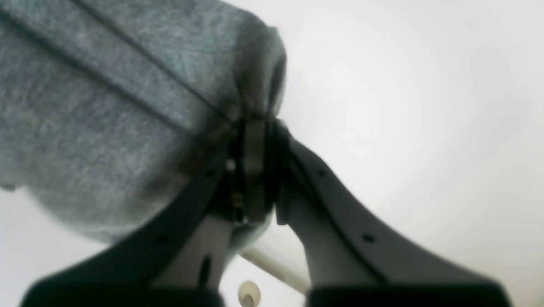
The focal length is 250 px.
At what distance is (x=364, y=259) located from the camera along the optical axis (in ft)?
0.177

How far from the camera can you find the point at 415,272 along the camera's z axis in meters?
0.051

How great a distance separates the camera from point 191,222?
0.065 m

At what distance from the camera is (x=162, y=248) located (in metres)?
0.055

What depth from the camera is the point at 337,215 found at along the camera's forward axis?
66 millimetres

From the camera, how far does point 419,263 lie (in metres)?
0.053
